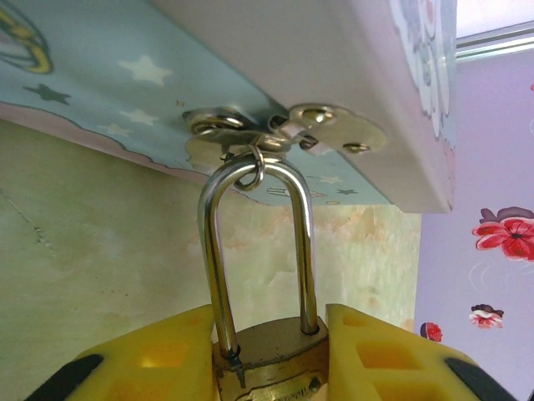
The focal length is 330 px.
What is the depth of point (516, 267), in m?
0.512
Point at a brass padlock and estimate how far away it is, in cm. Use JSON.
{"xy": [275, 359], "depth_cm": 7.3}
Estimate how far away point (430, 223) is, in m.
0.593
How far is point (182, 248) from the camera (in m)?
0.113
